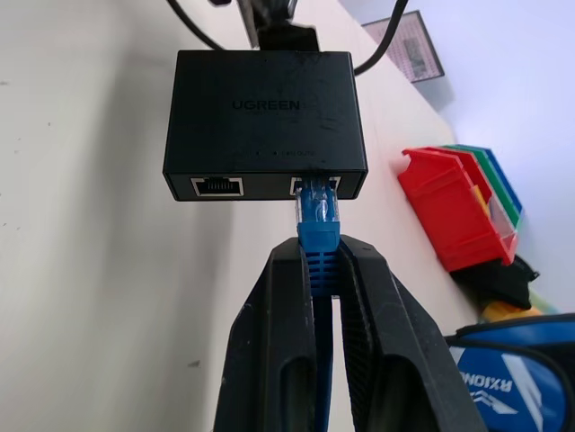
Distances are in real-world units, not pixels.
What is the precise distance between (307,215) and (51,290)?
4.17 inches

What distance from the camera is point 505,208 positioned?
1.872ft

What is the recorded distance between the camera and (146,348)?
0.493 feet

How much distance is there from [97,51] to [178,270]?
5.15 inches

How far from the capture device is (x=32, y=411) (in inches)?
4.61

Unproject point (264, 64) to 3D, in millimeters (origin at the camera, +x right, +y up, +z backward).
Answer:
(-7, 52, -121)

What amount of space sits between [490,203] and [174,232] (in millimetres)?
466

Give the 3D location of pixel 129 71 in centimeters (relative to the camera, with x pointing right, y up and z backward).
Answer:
(-9.2, 8.6, -20.7)

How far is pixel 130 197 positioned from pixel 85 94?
5.9 cm

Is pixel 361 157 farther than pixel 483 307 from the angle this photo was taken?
No

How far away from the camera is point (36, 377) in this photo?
12.1cm

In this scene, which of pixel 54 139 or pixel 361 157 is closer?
pixel 361 157

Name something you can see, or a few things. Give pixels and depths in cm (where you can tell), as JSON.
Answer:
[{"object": "blue ethernet cable", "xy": [315, 219]}, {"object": "small black box", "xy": [264, 121], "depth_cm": 11.0}]

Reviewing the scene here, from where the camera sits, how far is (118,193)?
0.558 feet

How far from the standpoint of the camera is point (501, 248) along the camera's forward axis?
16.10 inches

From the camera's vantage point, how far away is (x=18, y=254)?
13.1cm

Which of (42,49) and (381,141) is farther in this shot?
(381,141)

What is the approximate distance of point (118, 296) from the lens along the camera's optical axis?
15.1 centimetres
